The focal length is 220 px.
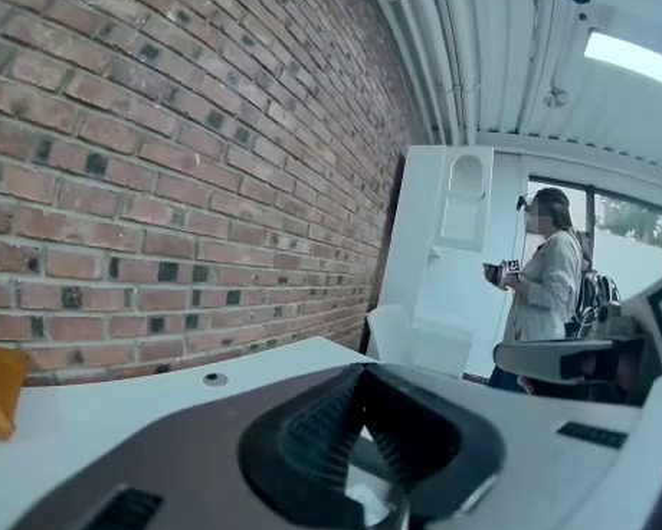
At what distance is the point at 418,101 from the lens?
1473mm

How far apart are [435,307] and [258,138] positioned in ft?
7.271

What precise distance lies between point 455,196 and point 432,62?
3.346 feet

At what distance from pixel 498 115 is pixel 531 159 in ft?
2.150

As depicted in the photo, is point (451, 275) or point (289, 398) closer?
point (289, 398)

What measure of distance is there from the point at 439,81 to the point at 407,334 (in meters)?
1.798

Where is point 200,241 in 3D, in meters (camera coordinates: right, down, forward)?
(-0.299, -0.053, 0.465)

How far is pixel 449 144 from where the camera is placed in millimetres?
1935

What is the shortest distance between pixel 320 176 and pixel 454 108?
154.7cm

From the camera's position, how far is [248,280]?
59.6 cm

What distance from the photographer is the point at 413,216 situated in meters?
1.211

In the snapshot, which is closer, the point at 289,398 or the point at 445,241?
the point at 289,398

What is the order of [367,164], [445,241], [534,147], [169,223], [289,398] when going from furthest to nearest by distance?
[534,147] → [445,241] → [367,164] → [169,223] → [289,398]

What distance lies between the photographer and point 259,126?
508mm

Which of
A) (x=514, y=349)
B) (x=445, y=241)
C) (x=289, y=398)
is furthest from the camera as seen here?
(x=445, y=241)

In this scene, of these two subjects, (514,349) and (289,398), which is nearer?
(289,398)

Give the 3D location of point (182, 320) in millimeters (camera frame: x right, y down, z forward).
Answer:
(-348, 129, 457)

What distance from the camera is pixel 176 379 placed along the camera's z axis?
41.2cm

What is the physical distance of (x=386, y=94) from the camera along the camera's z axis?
1.017 m

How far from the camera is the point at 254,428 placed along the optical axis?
55 mm

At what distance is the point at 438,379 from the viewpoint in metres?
0.090

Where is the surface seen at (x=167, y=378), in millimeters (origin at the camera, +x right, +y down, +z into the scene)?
(-370, 252, 405)

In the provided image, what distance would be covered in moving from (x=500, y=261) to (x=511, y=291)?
0.342 m
